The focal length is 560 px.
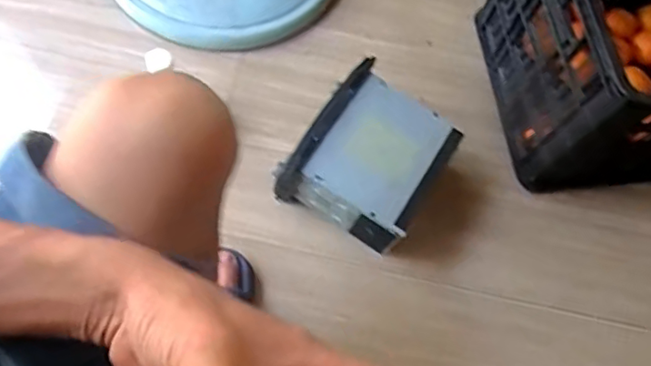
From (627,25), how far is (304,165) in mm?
568

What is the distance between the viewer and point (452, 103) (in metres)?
0.876

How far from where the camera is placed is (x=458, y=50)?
2.986ft

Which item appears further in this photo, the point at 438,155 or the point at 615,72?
the point at 438,155

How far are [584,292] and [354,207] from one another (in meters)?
0.360

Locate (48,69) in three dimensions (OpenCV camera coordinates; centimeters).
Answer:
(-43.1, -17.6, 87.8)

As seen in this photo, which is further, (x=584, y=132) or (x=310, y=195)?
(x=310, y=195)

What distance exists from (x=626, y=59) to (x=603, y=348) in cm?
43.5

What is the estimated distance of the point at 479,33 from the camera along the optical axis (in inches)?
36.49

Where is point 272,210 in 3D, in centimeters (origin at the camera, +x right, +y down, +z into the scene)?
(-7.4, 3.9, 78.9)

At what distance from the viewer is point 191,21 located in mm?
868

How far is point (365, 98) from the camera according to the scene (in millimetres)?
743

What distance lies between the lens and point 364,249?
0.784m

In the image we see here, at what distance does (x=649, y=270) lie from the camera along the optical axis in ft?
2.660

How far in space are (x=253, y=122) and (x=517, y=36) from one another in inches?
15.92

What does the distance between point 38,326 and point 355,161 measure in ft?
1.585

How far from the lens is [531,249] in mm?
803

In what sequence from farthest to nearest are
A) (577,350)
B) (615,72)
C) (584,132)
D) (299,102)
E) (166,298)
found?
(299,102)
(577,350)
(584,132)
(615,72)
(166,298)

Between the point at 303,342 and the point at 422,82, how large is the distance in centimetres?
68.2

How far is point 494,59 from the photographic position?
0.893 meters

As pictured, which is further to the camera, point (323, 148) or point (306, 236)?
point (306, 236)

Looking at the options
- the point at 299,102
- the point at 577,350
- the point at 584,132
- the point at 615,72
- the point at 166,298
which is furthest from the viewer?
the point at 299,102

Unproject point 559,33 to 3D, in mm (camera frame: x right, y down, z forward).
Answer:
(290, -185, 699)
